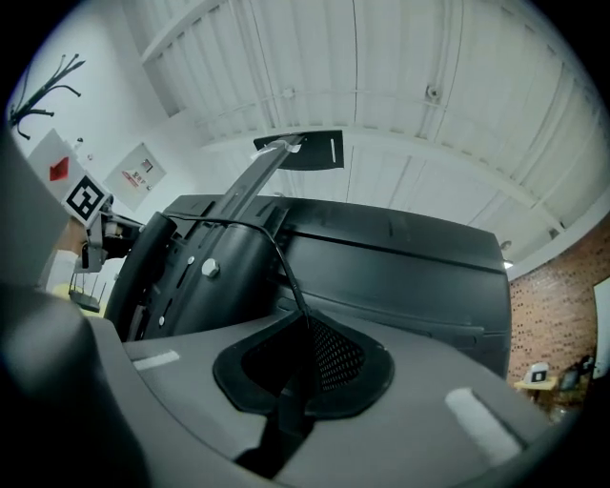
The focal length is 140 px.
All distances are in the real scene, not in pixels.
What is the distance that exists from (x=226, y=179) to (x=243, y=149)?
0.873m

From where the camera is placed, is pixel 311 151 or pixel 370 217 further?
pixel 311 151

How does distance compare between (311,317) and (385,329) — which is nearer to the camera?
(385,329)

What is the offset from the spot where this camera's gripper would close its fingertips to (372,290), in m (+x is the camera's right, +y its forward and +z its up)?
(0.095, 0.070, -0.012)

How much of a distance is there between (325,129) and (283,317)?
4.912 ft

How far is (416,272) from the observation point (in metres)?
0.183

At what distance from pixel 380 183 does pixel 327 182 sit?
2.138 ft

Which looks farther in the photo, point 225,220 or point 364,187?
point 364,187

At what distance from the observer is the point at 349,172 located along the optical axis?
152.6 centimetres

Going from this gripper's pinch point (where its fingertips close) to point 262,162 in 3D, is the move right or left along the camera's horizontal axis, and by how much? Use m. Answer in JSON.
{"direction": "left", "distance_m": 0.076}

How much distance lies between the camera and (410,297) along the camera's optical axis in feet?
0.520

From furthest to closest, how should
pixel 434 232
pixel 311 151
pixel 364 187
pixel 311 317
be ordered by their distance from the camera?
pixel 364 187, pixel 311 151, pixel 434 232, pixel 311 317

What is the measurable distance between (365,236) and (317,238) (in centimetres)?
8.3

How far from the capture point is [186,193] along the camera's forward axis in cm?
153.3

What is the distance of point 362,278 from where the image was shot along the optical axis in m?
0.191

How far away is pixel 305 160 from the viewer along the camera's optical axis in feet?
1.237

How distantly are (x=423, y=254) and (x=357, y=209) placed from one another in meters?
0.155

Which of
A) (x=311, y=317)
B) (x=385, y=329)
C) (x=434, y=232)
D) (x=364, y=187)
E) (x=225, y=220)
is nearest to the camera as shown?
(x=385, y=329)

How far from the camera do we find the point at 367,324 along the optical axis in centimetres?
8.0

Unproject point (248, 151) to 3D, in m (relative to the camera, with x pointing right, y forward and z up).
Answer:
(-0.756, 1.628, 1.185)

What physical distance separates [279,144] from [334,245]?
0.772 ft

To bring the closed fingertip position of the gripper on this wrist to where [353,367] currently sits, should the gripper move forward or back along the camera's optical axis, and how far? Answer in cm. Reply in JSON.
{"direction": "back", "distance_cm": 4.8}

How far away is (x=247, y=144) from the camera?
53.10 inches

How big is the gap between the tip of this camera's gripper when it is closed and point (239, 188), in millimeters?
211

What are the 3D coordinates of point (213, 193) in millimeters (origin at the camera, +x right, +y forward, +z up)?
(-1464, 1971, 764)

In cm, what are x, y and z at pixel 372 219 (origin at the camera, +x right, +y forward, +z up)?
(12.9, 26.4, 4.2)

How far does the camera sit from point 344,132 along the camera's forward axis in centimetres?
103.7
